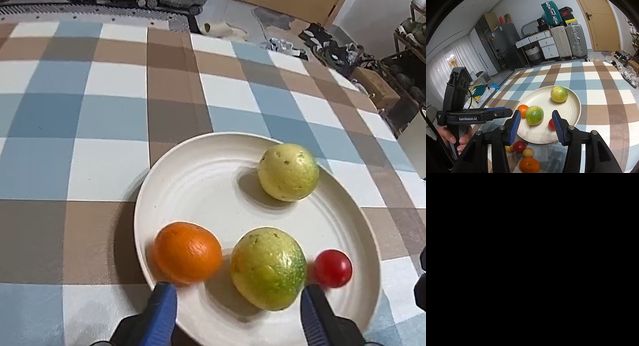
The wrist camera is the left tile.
Is the green-yellow fruit at column 268, row 268 more distant from the camera than 10 in? (Y/N) Answer: N.
Is the checked tablecloth at column 34, row 155 more distant from the camera than 20 in? (Y/N) Answer: N.
Is the small red tomato at column 331, row 268 more distant from the camera than 10 in? (Y/N) Answer: N.
Is pixel column 400, row 39 more distant from the camera than 30 in? (Y/N) Answer: Y.
